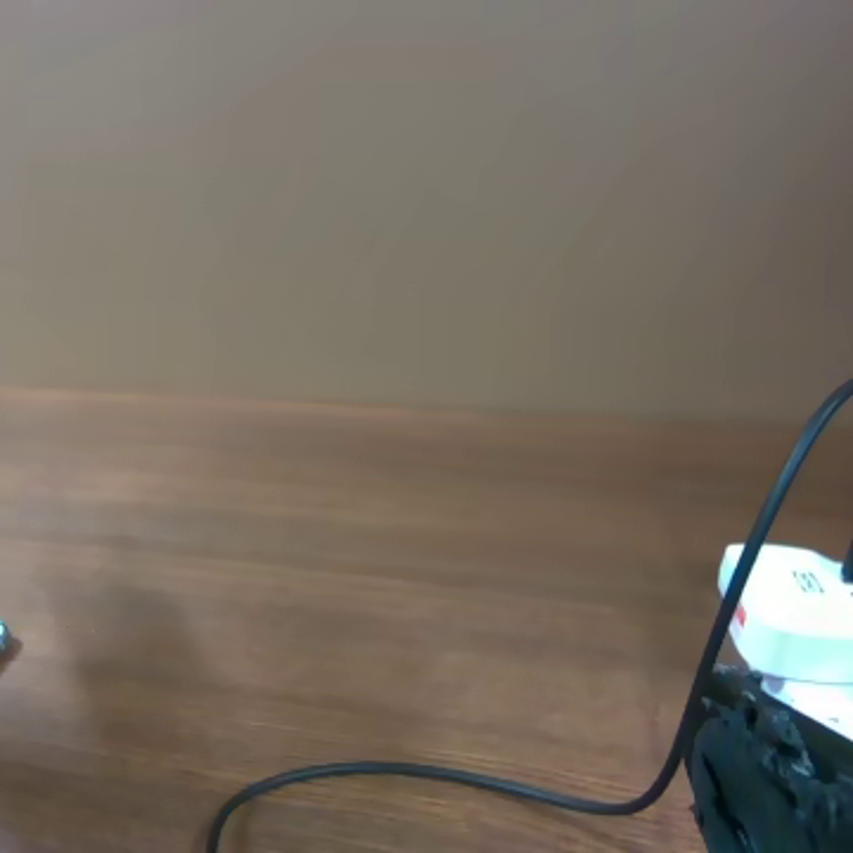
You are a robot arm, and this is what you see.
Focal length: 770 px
Say whether the socket @ (823, 621) is less than 0.2 m from the pincer tips. (yes/no)
No.
